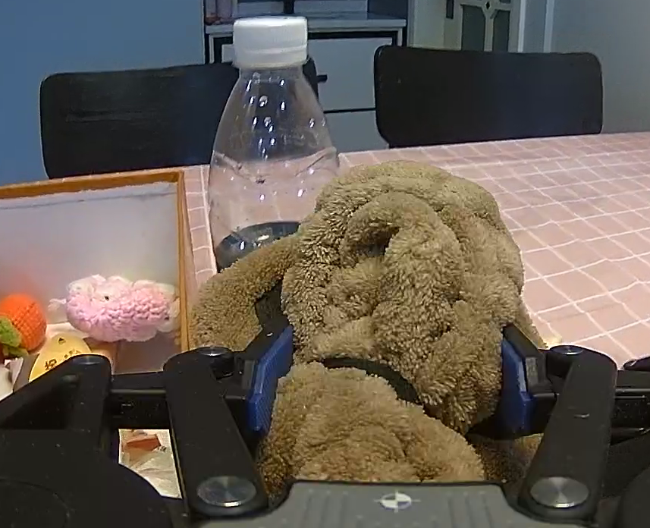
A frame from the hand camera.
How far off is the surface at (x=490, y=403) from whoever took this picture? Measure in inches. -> 4.5 in.
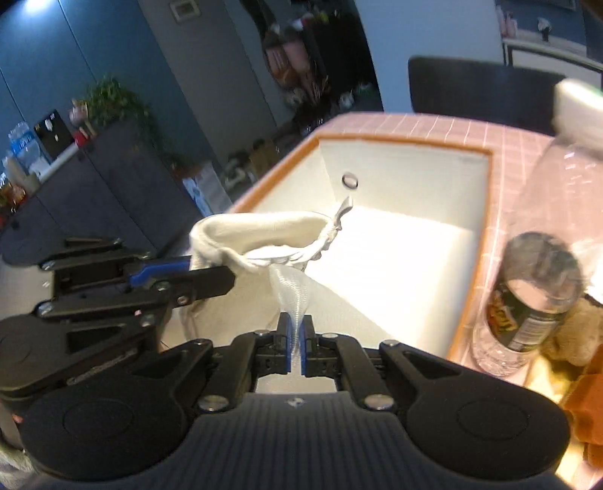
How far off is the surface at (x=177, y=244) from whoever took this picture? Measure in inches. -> 69.7 in.
